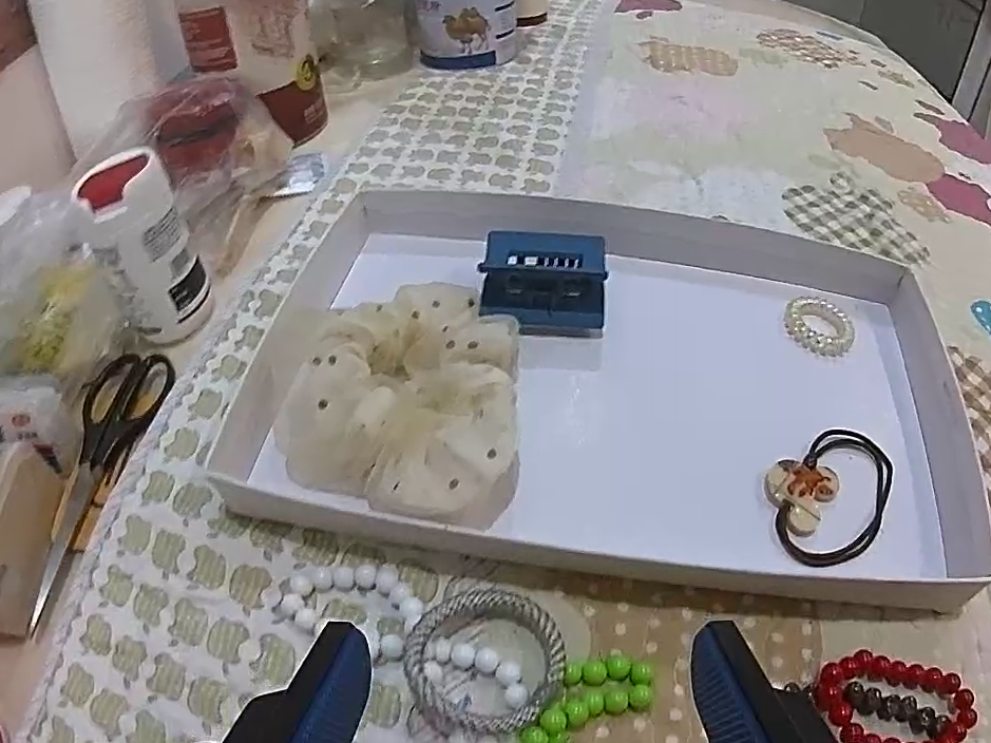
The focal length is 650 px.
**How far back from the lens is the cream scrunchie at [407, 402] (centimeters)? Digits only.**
27.1

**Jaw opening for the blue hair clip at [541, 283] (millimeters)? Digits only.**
62

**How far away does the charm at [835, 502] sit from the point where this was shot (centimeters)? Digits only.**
27.5

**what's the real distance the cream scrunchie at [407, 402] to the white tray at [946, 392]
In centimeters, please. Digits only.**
26.8

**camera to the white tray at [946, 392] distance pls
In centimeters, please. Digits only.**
28.6

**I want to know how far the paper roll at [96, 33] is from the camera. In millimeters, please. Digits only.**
293

